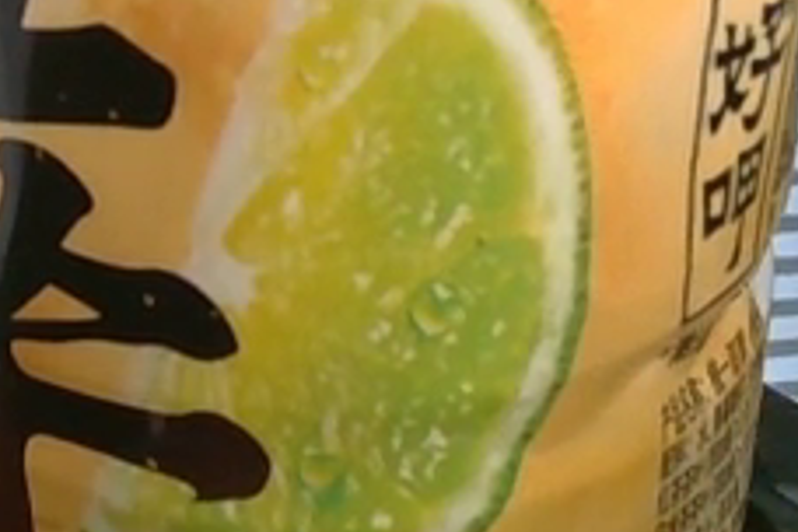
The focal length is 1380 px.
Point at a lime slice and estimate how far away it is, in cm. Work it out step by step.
Pixel: (390, 232)
Endpoints: (198, 219), (572, 348)
Apparent size = √((572 − 198)² + (348 − 219)²) = 396 px
Actual size ≈ 1.9 cm
Distance = focal length × actual size ÷ apparent size = 1380 × 1.9 ÷ 396 = 6.6 cm
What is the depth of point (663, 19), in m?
0.060
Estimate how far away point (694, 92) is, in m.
0.063
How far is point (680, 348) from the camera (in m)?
0.069
